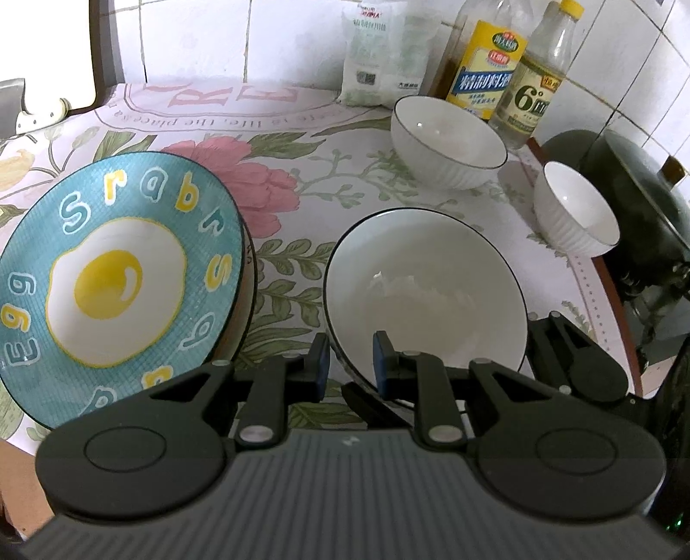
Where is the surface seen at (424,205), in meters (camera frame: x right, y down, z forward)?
(0.072, -0.057, 0.290)

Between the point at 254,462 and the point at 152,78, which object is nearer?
the point at 254,462

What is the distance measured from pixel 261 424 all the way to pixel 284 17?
410 mm

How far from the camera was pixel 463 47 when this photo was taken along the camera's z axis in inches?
11.63

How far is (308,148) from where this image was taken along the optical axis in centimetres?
30.3

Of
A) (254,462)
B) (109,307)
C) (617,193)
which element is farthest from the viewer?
(617,193)

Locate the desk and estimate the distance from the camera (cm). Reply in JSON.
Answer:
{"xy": [301, 141], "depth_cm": 30.7}

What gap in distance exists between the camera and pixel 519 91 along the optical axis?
0.333 meters

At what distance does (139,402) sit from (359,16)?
1.248 feet

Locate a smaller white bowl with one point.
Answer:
(575,213)

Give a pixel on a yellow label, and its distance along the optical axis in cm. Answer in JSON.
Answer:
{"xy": [484, 64], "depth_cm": 29.5}

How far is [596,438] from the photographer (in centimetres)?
4.7

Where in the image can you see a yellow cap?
(572, 8)

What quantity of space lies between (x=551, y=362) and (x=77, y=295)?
0.965 ft

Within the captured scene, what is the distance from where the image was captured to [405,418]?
0.140 m

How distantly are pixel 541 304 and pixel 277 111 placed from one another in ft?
1.120

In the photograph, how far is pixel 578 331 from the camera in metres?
0.166

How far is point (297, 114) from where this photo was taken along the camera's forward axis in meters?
0.333

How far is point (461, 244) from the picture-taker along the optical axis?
0.629 feet

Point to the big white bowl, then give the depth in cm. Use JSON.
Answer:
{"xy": [425, 293], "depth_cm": 20.3}

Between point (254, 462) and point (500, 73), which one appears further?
point (500, 73)

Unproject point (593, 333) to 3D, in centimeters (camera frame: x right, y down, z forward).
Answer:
(24.8, 6.7, 25.0)

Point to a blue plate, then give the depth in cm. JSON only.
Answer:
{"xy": [116, 267], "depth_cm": 17.4}
